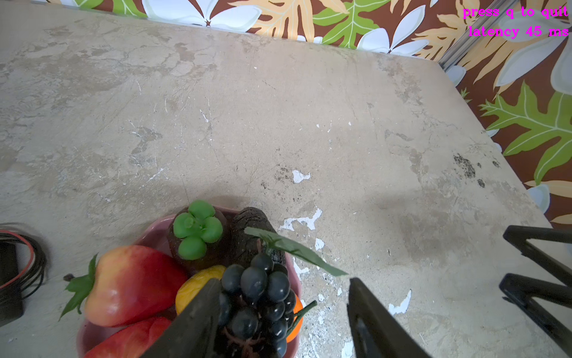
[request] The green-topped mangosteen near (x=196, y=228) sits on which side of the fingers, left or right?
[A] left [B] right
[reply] A
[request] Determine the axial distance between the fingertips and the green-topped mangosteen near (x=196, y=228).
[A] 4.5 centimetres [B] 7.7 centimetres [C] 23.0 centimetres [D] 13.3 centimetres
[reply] B
